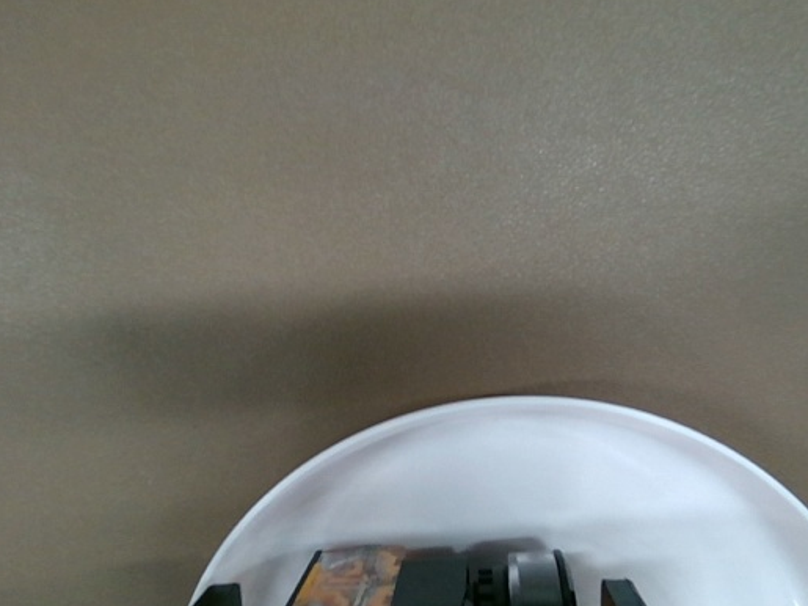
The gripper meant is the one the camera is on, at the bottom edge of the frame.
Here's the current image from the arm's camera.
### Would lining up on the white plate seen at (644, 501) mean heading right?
Yes

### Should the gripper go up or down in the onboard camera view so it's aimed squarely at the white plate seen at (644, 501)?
Seen from the hand camera, aiming at the white plate seen at (644, 501) calls for a shift up.

